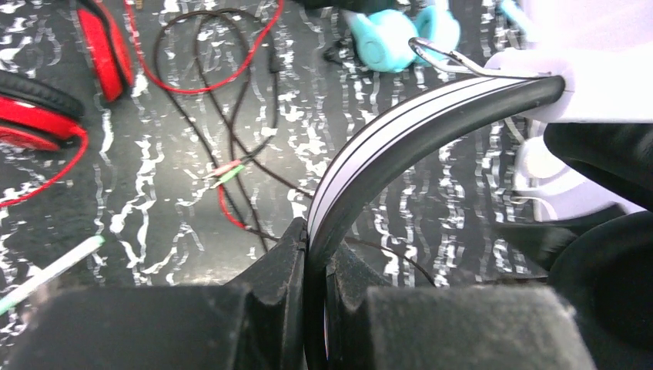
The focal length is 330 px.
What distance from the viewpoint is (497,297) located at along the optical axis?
1.29 inches

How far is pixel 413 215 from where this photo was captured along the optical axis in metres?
0.55

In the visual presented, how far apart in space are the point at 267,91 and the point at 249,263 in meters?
0.23

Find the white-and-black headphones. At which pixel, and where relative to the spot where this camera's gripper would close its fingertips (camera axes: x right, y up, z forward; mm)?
(431,116), offset (33, 38, -58)

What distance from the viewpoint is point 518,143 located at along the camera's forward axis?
67.0 cm

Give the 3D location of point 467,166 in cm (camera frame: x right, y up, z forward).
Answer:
(26.8, 4.0, 60.7)

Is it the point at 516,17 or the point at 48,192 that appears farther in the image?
the point at 516,17

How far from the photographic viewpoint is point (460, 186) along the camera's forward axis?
0.60 metres

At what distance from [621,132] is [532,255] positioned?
0.32m

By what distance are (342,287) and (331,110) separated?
0.44 meters

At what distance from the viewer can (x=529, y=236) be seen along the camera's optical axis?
36.8cm

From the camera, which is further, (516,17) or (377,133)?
(516,17)

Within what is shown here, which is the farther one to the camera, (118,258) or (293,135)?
(293,135)

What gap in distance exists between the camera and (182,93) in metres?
0.41

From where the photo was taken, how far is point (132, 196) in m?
0.38

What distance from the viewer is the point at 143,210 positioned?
0.39 metres

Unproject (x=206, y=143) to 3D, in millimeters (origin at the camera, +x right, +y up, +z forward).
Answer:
(-143, 56, 418)

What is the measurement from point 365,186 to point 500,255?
2.132 ft
